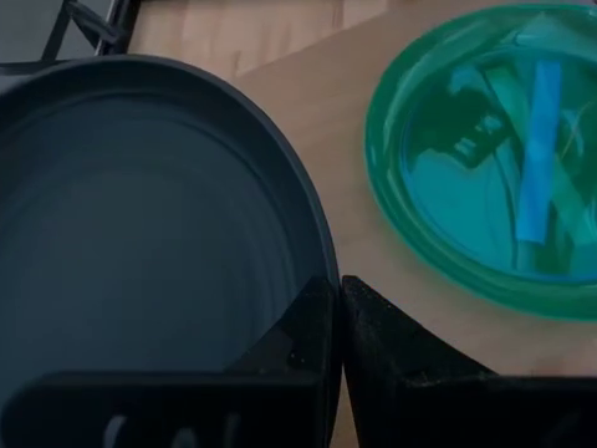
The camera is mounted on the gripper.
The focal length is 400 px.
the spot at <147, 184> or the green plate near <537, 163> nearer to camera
spot at <147, 184>
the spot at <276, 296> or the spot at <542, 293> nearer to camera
spot at <276, 296>
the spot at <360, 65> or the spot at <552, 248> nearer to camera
spot at <552, 248>
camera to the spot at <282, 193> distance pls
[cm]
12.6
